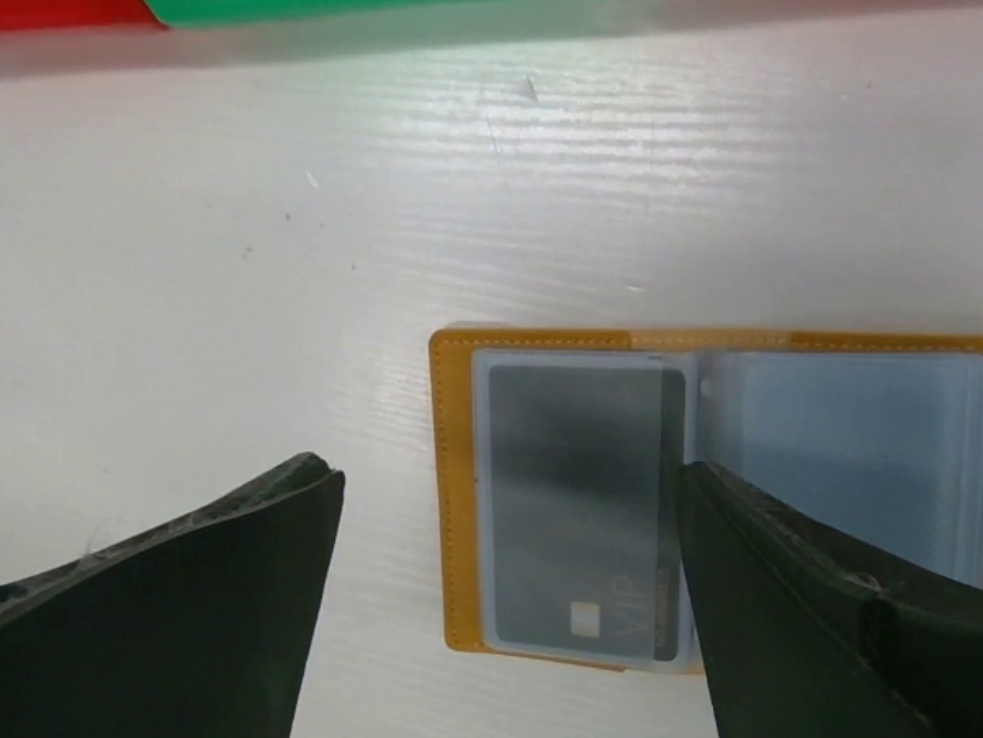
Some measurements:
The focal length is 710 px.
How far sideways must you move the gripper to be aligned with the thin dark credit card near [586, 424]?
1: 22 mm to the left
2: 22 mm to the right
2
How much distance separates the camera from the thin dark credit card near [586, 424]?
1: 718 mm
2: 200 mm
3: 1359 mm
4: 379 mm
2
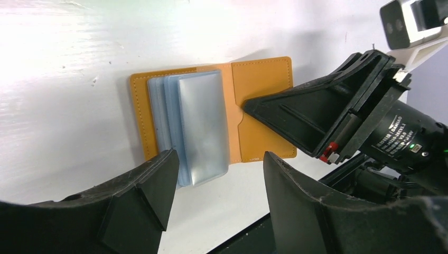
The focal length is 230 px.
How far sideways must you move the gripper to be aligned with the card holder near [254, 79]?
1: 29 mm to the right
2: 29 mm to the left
1
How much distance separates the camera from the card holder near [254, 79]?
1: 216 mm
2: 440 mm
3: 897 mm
1
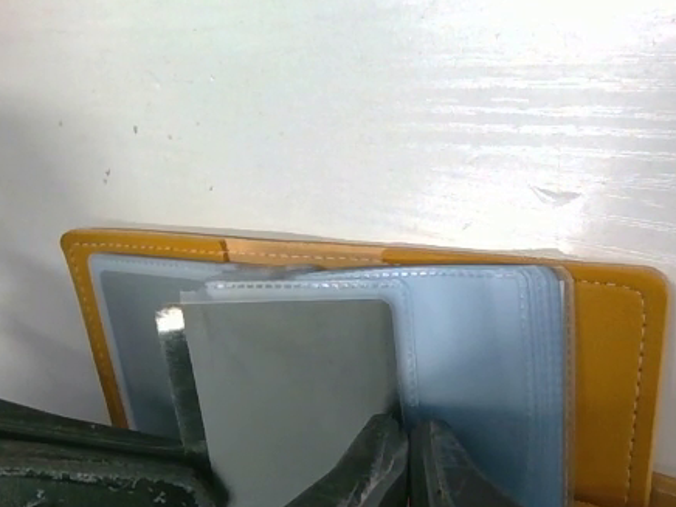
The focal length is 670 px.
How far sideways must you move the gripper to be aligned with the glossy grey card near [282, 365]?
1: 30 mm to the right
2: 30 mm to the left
2
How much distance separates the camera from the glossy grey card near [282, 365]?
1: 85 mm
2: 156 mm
2
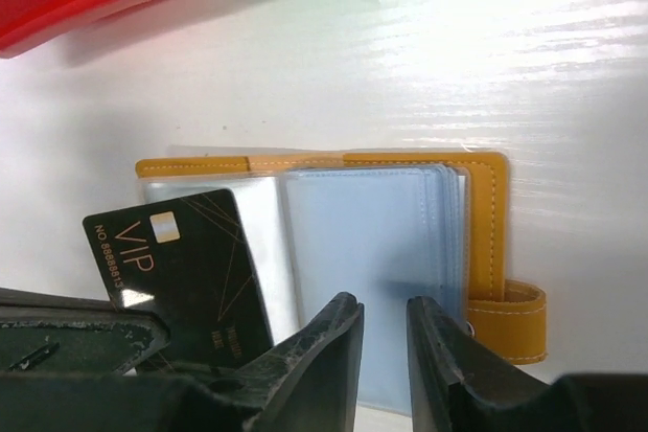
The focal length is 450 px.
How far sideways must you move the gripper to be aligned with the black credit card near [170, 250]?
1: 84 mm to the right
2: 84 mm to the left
2
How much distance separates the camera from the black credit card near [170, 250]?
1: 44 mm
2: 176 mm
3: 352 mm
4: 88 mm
2
